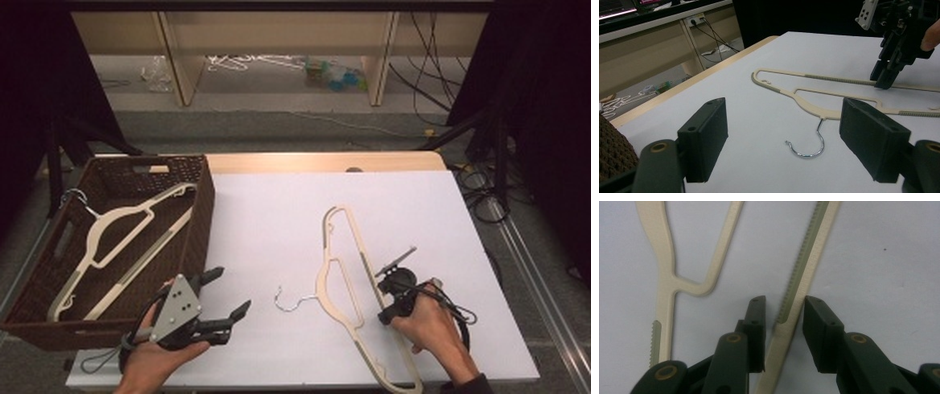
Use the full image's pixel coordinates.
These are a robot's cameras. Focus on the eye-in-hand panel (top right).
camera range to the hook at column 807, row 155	231mm.
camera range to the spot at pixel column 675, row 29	1471mm.
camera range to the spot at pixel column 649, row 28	1351mm.
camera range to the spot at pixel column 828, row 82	361mm.
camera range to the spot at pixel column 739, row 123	306mm.
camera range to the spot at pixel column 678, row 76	2147mm.
